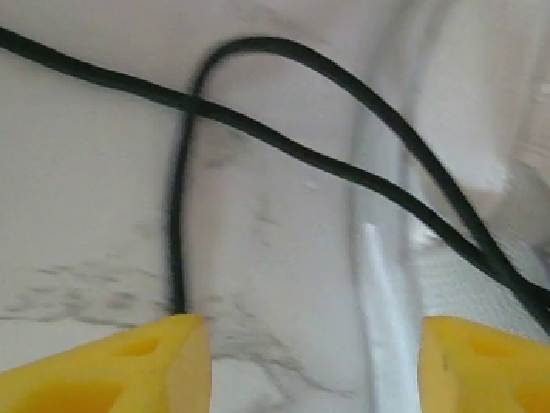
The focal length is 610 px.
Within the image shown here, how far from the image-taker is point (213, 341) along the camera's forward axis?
15.5 cm

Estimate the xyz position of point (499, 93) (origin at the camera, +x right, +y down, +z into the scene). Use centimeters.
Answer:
(5.4, -2.7, 14.1)

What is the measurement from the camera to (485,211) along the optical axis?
13.9 cm

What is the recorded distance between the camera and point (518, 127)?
139mm

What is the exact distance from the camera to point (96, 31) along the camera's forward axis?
0.459 feet

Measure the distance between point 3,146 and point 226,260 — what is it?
0.058 metres

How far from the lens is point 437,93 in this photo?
5.84 inches

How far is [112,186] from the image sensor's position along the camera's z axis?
5.60 inches

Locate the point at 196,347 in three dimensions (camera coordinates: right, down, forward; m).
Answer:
(-0.011, 0.020, 0.088)

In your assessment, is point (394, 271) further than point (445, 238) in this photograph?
Yes

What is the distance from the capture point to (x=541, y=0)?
14.9cm

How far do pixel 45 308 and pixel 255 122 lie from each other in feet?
0.217

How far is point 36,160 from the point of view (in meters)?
0.134

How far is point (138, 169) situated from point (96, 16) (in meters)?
0.037

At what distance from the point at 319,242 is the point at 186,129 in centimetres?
4.9

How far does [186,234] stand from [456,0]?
0.092 metres

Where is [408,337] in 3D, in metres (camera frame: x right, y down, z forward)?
(0.037, 0.036, 0.168)

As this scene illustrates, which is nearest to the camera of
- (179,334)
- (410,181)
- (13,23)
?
(179,334)

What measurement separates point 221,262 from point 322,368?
43mm

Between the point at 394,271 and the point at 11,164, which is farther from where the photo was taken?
the point at 394,271

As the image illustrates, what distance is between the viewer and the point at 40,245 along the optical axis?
0.443ft

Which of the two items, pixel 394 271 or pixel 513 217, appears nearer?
pixel 513 217

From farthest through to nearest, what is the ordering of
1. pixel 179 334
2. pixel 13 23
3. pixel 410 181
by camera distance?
pixel 410 181, pixel 13 23, pixel 179 334
